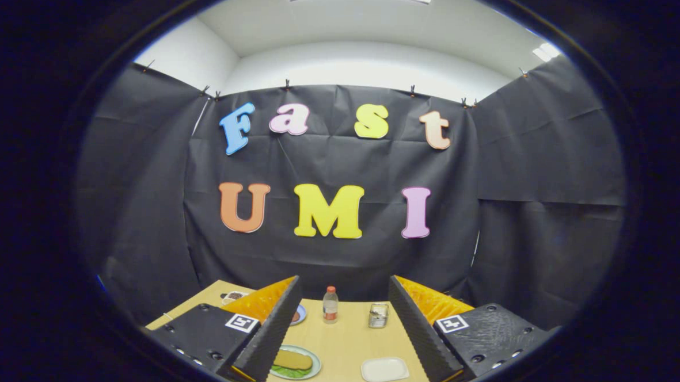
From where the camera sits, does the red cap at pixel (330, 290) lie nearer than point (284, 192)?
yes
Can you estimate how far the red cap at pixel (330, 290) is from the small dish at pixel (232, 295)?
53.2 centimetres
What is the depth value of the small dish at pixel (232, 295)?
64.6 centimetres
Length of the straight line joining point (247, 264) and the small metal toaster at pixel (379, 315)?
76.5 centimetres
